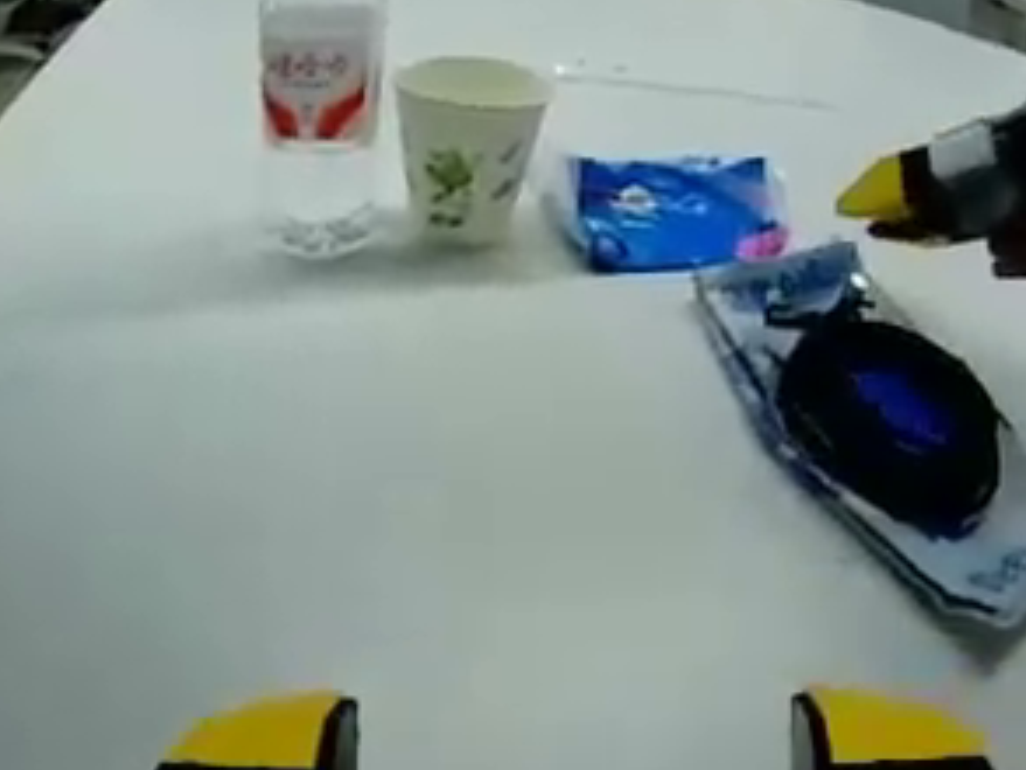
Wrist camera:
Query: Tell me the width of the paper cup in the real world.
Result: 5.8 centimeters
Query: How far off is the small blue packet at x=702, y=208 from the paper cup at x=474, y=110?
Result: 15.8 centimeters
Query: Estimate how far from the lens the paper cup is.
Result: 30.4 centimeters
